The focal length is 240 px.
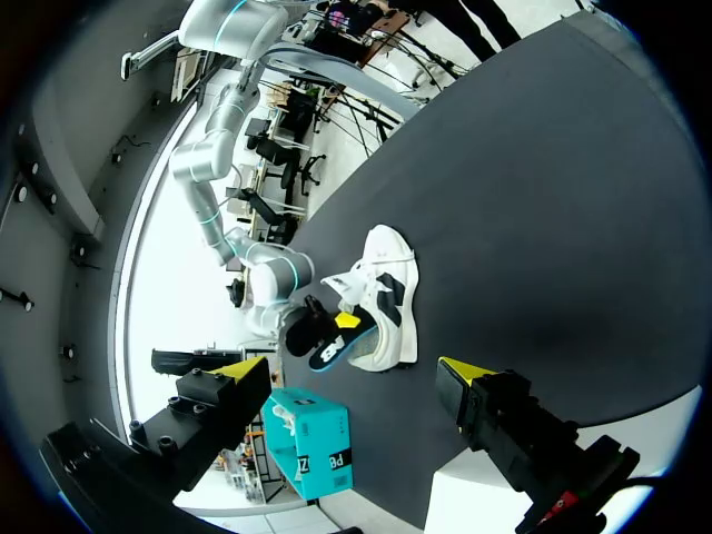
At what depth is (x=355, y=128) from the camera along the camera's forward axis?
242.0cm

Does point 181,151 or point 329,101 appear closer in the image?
point 181,151

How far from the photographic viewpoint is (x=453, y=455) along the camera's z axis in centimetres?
28.8

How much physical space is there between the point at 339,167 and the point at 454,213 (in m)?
2.473

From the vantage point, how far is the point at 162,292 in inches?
97.21

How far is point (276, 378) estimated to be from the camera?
2.400 meters

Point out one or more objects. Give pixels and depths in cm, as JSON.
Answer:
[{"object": "shoe", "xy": [384, 294], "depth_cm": 40.6}]

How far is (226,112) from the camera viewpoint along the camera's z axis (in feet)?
1.718

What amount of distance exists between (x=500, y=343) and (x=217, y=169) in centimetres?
71.5

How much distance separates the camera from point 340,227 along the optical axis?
71.5 centimetres

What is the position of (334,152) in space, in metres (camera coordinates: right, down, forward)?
(-0.255, -1.568, 2.787)

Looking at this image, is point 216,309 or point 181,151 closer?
point 181,151

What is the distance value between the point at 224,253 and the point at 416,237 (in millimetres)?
597

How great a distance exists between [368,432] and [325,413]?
0.123m

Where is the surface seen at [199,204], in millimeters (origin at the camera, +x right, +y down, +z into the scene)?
(-449, -200, 557)

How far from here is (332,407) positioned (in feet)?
1.862

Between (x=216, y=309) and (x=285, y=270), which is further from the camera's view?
(x=216, y=309)

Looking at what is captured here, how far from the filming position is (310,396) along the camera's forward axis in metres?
0.703
